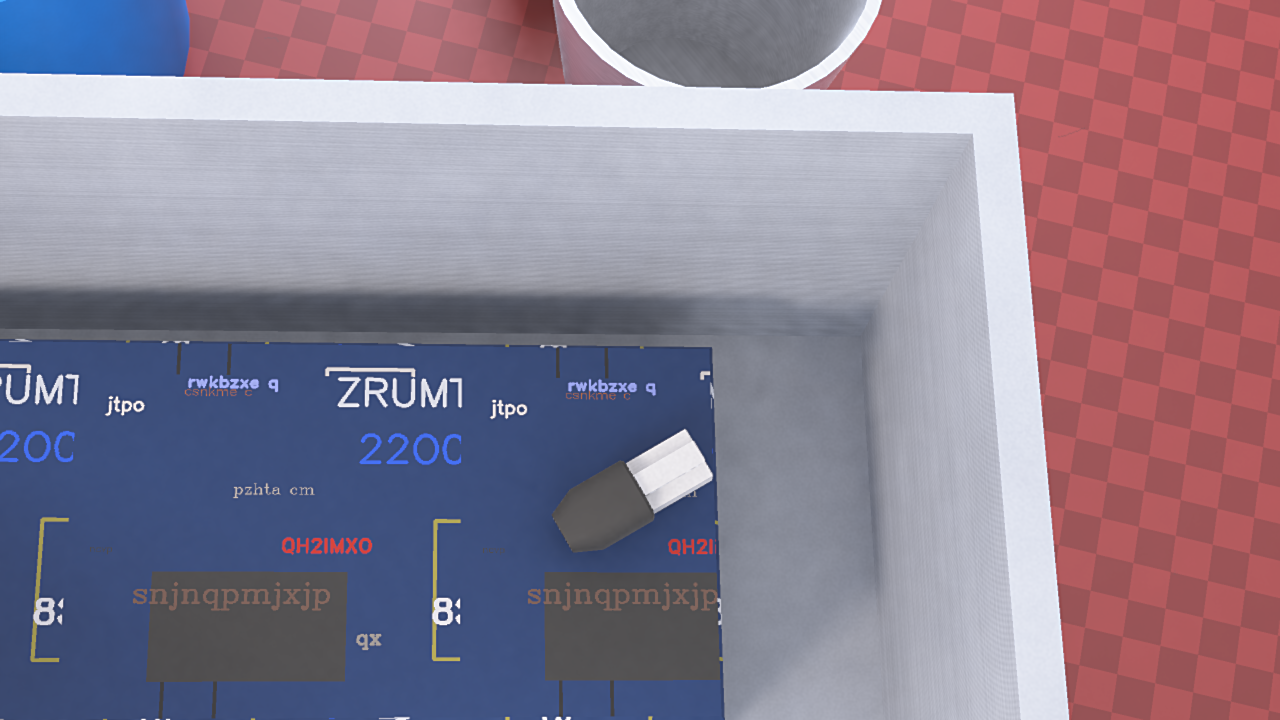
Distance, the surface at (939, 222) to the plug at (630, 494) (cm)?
8.6cm

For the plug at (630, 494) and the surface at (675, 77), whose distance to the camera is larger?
the surface at (675, 77)

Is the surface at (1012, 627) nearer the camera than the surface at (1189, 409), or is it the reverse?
the surface at (1012, 627)

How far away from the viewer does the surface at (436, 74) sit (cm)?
55.0cm

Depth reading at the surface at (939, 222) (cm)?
45.2cm

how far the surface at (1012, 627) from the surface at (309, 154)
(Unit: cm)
16.3cm

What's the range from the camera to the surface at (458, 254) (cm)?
47.7cm

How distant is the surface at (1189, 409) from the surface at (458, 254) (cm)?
19.0cm

